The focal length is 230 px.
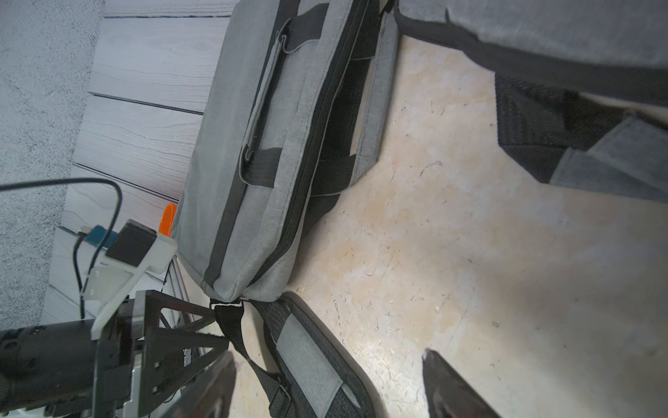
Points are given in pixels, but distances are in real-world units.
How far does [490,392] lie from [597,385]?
4.4cm

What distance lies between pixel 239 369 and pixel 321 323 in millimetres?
160

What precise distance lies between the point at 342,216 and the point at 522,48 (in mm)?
160

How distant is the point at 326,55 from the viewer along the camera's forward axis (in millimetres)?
192

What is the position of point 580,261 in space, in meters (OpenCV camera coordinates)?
(0.121, 0.019, 0.112)

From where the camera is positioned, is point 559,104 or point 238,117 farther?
point 238,117

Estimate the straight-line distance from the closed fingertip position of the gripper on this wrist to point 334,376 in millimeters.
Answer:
121

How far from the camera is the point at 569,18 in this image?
0.075 meters

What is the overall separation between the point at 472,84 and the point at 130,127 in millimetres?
627

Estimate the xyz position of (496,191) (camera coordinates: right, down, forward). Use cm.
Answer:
(10.1, -1.5, 14.2)

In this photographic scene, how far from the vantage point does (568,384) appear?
108 millimetres

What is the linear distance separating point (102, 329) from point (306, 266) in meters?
0.176

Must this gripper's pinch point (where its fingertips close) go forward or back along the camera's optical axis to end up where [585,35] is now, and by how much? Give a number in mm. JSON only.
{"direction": "back", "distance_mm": 23}

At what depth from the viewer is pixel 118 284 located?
0.199 m

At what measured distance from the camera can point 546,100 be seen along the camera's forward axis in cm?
11.5

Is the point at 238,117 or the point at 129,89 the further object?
the point at 129,89

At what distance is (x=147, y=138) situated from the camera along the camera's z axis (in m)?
0.515

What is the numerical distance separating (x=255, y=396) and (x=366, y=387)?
6.23 inches

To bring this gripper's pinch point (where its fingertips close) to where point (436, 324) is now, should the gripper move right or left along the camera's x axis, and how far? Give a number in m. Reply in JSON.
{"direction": "right", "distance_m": 0.068}

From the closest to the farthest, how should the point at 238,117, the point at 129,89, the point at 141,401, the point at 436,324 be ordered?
the point at 436,324 → the point at 141,401 → the point at 238,117 → the point at 129,89

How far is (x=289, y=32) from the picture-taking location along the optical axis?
0.811 ft

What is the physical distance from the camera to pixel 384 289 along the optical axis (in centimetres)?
18.0

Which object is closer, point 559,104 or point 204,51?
point 559,104

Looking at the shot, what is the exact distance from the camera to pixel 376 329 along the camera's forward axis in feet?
0.587

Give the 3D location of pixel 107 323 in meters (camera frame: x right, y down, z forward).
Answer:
(-0.186, 0.082, 0.195)

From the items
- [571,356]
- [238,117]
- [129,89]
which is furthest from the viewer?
[129,89]

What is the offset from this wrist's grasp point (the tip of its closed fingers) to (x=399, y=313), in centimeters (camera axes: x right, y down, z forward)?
(4.9, 1.4, 7.4)
